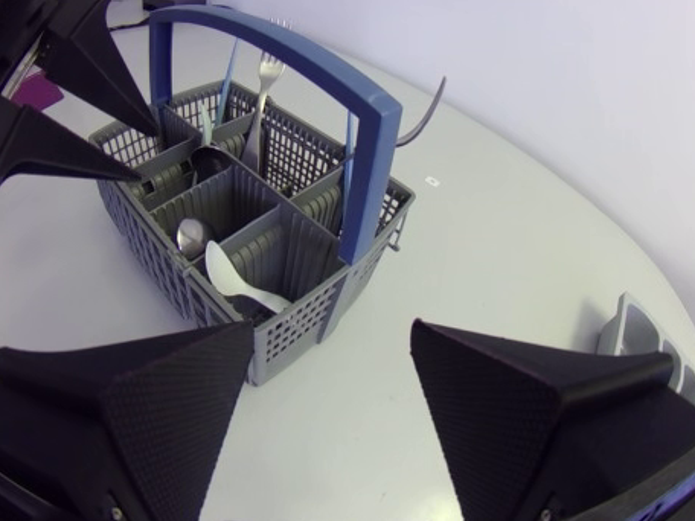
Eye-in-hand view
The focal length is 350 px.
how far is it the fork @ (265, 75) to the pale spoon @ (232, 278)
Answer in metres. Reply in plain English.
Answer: Roughly 0.190 m.
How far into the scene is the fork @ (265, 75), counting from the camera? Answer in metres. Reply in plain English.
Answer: Approximately 0.267 m.
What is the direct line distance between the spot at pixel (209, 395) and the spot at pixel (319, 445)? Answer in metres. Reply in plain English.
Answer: They're about 0.188 m apart.
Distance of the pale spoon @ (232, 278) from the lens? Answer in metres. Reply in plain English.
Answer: About 0.186 m from the camera.
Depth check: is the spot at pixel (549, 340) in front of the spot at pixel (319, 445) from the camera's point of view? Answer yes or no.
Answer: no
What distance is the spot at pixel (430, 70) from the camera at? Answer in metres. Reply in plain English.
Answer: I'd say 0.609 m.
